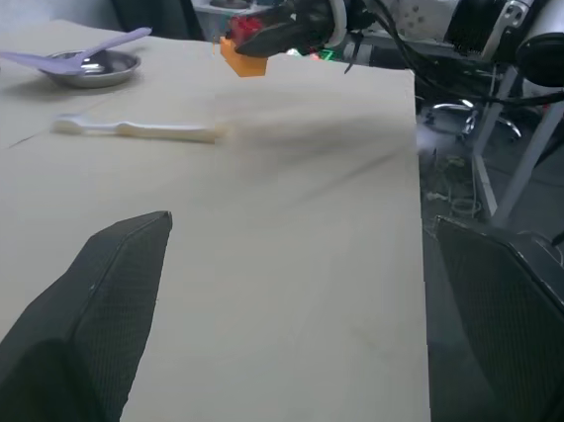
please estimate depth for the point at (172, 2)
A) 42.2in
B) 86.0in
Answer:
A) 42.2in
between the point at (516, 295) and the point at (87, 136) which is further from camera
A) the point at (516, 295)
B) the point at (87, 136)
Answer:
B) the point at (87, 136)
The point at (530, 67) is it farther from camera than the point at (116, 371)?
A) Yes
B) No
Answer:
A) Yes
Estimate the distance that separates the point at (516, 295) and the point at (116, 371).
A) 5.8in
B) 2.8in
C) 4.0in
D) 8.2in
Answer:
B) 2.8in
